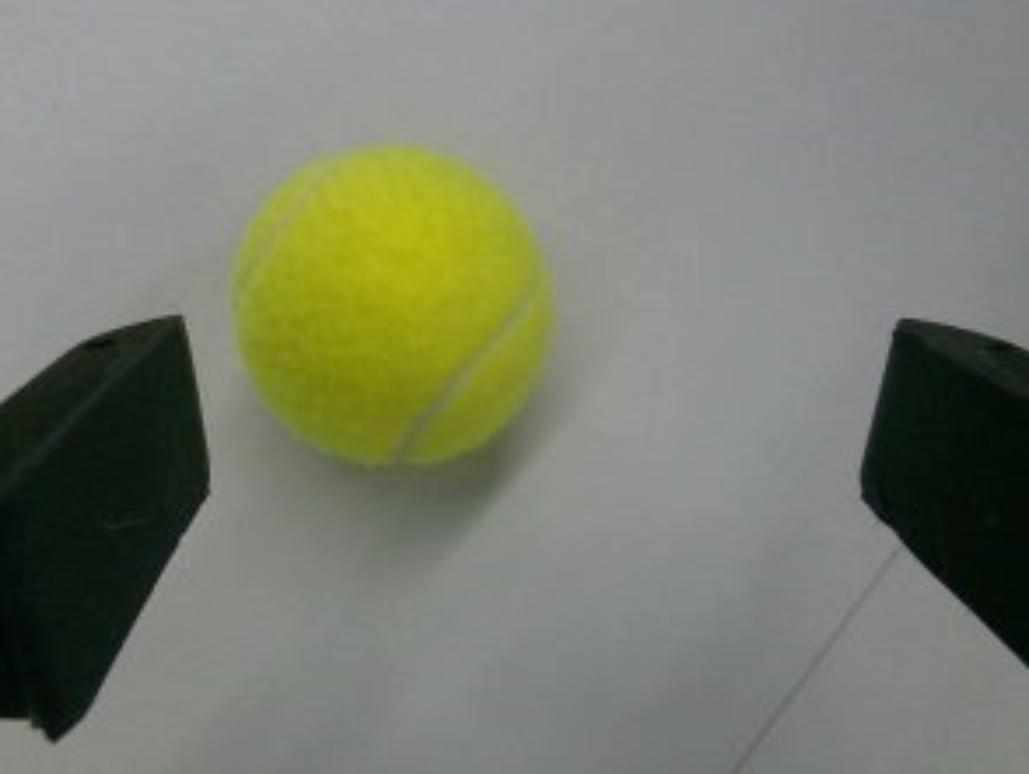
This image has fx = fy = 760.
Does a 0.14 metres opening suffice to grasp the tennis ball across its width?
yes
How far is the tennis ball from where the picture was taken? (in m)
0.132 metres
